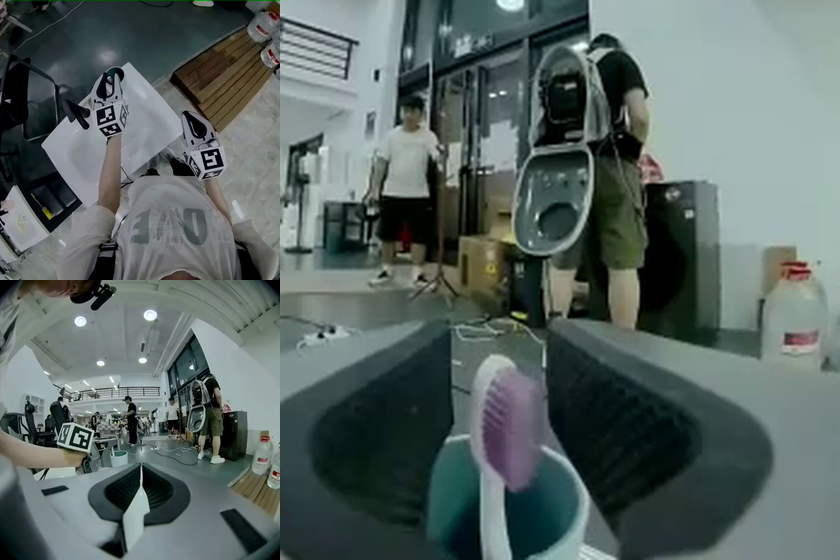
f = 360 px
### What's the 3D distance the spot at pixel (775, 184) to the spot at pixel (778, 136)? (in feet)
1.0 feet.

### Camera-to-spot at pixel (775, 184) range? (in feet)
7.3 feet.

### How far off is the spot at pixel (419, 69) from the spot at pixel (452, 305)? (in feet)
12.4 feet.

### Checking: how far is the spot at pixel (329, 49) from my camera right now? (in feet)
14.8 feet.

